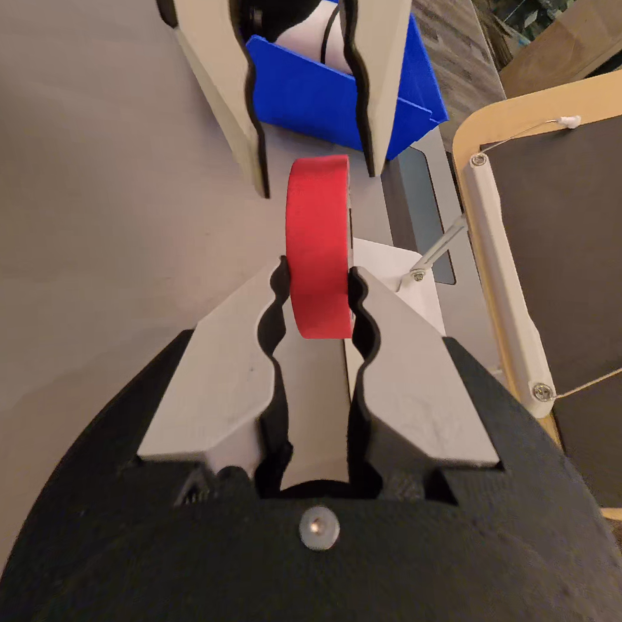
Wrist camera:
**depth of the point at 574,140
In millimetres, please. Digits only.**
272

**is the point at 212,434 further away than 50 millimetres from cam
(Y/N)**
Y

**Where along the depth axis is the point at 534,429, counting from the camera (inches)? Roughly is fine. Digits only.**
3

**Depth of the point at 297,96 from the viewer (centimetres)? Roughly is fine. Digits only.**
37

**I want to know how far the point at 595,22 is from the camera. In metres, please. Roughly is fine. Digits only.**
2.27

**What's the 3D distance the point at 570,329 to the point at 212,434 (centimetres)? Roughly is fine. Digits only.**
26

